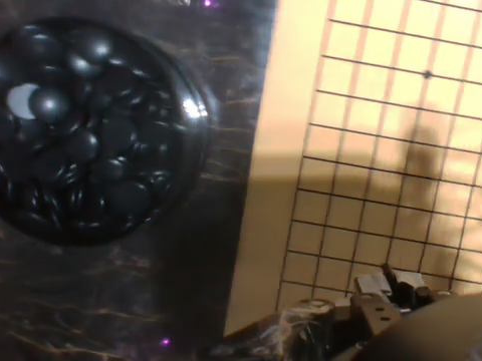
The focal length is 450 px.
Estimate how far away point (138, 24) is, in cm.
29.5
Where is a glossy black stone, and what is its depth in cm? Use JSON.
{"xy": [49, 101], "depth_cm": 25.7}
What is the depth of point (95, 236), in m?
0.272
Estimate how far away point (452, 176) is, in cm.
31.3
